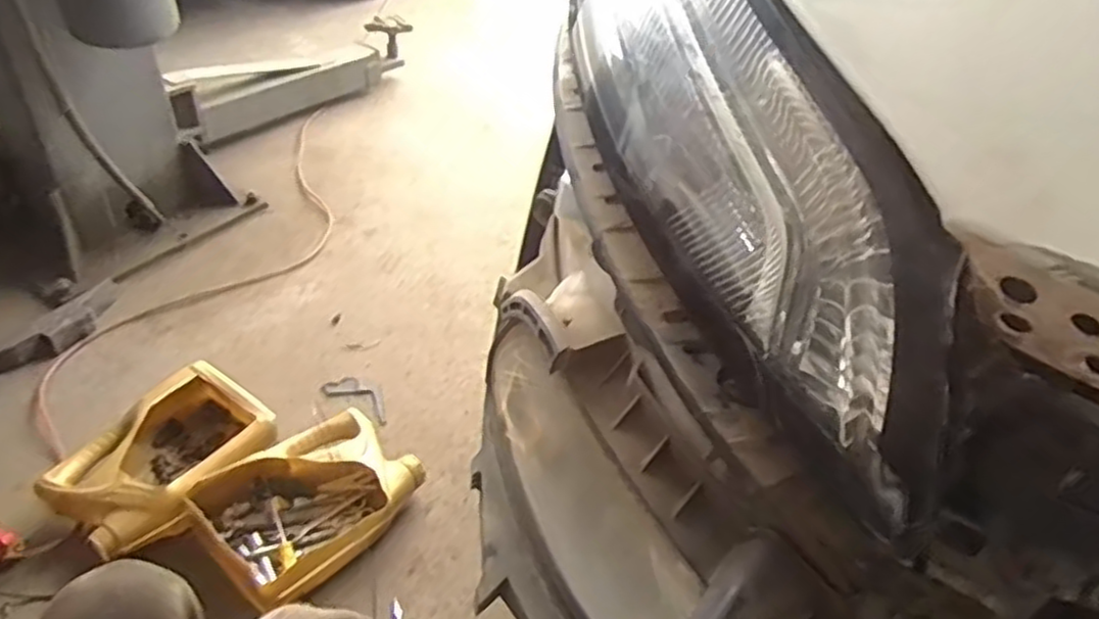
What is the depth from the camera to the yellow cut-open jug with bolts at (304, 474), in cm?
111.3
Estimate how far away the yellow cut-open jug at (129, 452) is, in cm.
113.3
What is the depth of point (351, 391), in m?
1.328
